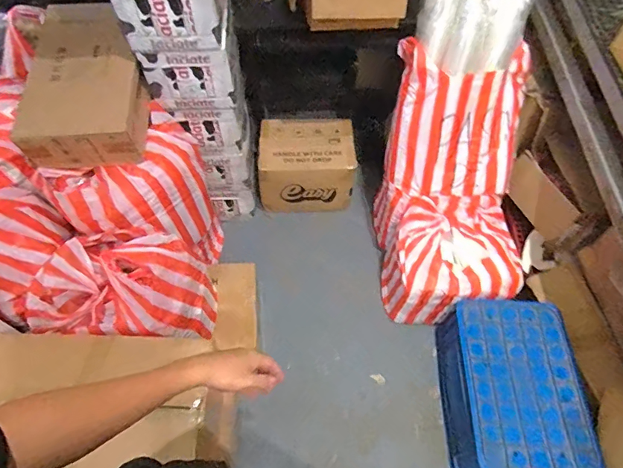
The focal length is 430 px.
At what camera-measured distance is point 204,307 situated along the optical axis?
4.154 feet

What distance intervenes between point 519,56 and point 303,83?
831mm

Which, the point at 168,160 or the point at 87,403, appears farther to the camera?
the point at 168,160

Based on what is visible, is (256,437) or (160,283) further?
(256,437)

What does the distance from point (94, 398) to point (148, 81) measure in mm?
960

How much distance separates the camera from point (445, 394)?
55.93 inches

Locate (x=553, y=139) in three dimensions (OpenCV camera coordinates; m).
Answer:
(0.851, -0.333, 1.475)

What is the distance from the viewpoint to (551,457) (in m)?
1.131

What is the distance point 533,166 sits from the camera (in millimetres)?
1537

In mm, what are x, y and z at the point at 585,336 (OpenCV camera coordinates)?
(896, 333, 1378)

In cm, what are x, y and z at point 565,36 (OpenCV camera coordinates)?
(84.4, -65.2, 138.2)

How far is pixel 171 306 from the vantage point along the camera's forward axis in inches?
46.78

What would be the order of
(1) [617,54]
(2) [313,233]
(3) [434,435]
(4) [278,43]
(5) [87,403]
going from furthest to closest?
(2) [313,233] > (4) [278,43] > (3) [434,435] > (1) [617,54] > (5) [87,403]

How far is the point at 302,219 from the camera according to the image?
5.765 feet

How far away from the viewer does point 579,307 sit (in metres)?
1.413

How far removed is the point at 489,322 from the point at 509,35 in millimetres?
854

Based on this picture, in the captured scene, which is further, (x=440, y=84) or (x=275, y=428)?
(x=275, y=428)

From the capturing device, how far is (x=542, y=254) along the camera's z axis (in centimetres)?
154.6

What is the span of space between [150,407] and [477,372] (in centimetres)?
104.0

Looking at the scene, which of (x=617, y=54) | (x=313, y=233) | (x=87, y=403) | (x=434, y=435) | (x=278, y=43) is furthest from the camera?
(x=313, y=233)

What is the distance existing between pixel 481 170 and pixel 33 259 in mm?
1343

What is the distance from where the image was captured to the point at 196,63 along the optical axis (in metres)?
1.144

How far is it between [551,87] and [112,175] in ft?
4.618
